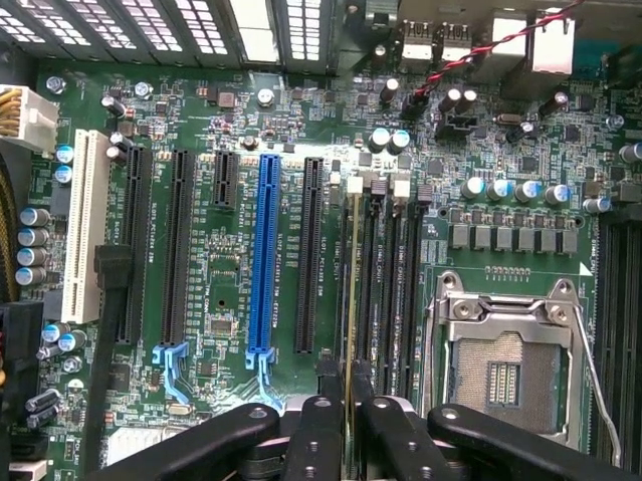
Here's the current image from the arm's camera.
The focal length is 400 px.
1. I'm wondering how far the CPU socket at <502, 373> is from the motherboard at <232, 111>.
18.0cm
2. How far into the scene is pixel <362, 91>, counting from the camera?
19.3cm
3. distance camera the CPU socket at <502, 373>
18.6cm
